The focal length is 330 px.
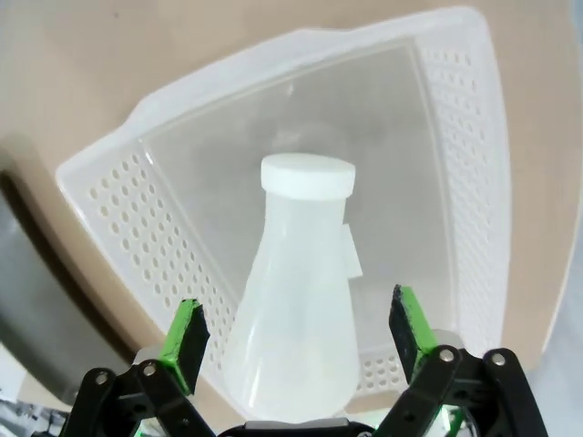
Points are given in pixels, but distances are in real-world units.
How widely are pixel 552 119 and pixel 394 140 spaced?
0.13 m

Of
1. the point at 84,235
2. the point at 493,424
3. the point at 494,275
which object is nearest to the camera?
the point at 493,424

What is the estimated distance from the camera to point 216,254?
0.25 metres

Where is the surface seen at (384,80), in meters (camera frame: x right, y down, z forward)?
(0.056, -0.088, 0.180)

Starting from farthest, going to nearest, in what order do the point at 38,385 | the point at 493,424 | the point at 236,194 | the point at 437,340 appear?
1. the point at 38,385
2. the point at 236,194
3. the point at 437,340
4. the point at 493,424

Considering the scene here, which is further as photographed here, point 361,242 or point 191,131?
point 361,242

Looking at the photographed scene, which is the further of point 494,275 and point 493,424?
point 494,275

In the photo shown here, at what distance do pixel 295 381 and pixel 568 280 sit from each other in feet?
0.98

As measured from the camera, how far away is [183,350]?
0.352 feet

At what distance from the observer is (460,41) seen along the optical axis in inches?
4.42

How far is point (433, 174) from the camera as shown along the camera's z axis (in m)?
0.21

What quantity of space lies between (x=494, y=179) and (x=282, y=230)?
0.11 metres

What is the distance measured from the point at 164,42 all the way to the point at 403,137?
16.4cm

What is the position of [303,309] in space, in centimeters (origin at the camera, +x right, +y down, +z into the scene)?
(0.7, 5.0, 19.3)

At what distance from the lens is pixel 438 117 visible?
0.598 feet

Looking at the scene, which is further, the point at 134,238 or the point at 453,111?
the point at 134,238

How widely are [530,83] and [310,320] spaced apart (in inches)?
8.65

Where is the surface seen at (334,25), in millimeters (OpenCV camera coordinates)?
(24, -116, 166)

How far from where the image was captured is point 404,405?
76 millimetres

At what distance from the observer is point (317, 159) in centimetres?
18.0

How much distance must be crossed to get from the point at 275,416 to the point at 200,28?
0.849ft

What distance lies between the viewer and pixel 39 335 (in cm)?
35.3

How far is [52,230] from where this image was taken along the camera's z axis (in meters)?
0.26
